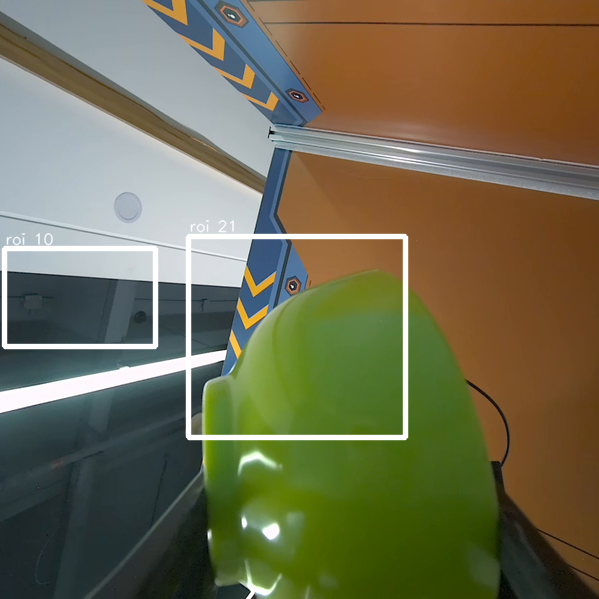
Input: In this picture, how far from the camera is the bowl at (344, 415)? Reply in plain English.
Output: The bowl at (344, 415) lies at roughly 2.9 in from the camera.
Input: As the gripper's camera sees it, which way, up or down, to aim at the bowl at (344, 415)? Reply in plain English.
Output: In image space, the end effector points at the bowl at (344, 415) after moving up.
